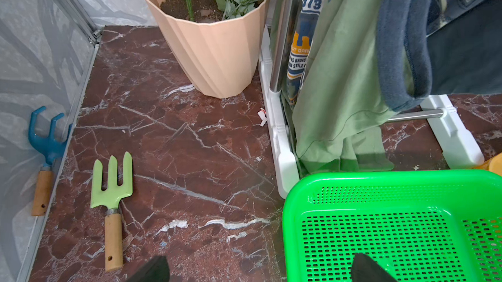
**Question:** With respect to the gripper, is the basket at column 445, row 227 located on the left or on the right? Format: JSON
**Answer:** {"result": "right"}

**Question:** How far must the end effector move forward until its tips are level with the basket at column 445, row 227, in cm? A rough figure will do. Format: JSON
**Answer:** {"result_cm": 21}

